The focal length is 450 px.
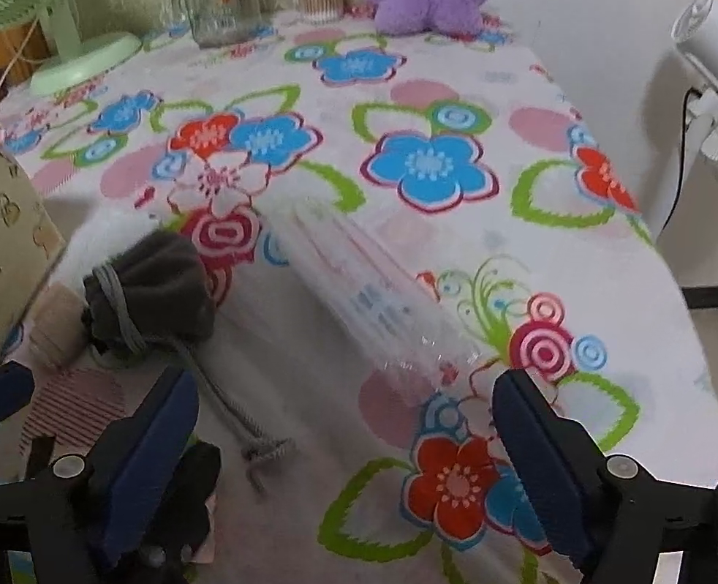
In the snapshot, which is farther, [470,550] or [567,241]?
[567,241]

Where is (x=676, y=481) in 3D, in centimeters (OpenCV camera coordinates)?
(12.1, 7.5, 13.0)

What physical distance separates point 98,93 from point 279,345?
0.413 m

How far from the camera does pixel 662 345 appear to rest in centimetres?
16.9

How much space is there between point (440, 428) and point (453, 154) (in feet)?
0.580

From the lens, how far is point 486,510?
0.445 ft

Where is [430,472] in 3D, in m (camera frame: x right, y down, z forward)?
(0.025, 0.063, 0.147)

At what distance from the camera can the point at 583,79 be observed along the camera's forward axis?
1.910 feet

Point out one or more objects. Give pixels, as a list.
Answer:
- clear plastic pack (378,296)

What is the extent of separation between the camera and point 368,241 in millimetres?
198

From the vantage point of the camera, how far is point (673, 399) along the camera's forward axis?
152 millimetres

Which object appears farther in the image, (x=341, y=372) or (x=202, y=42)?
(x=202, y=42)

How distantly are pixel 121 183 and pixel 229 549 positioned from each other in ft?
0.812

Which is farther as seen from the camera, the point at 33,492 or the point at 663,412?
the point at 663,412

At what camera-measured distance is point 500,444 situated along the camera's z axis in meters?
0.151

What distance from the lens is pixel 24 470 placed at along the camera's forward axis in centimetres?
14.4

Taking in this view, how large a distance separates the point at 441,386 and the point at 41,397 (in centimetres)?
17.8

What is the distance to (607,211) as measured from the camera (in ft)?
0.749
